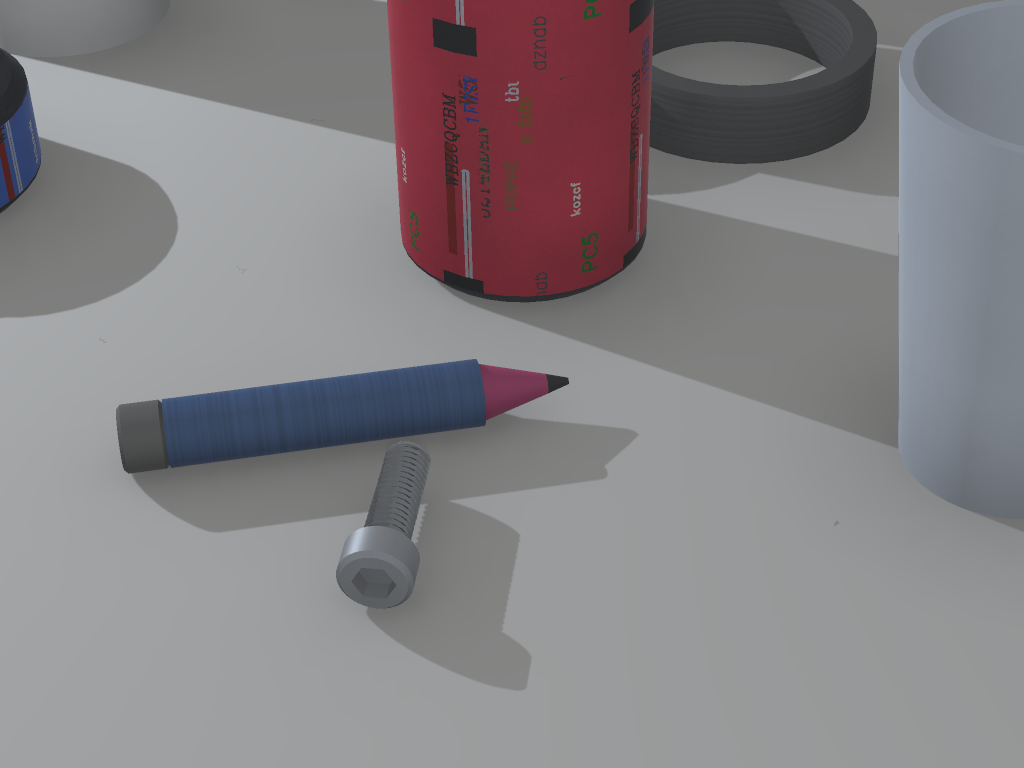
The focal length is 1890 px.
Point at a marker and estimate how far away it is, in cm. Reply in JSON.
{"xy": [321, 413], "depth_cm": 48.5}
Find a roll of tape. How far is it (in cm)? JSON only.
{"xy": [768, 108], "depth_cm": 59.5}
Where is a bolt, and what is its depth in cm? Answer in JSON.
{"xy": [387, 533], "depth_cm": 44.3}
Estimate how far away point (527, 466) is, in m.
0.49
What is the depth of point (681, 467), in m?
0.49
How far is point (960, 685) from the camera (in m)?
0.43
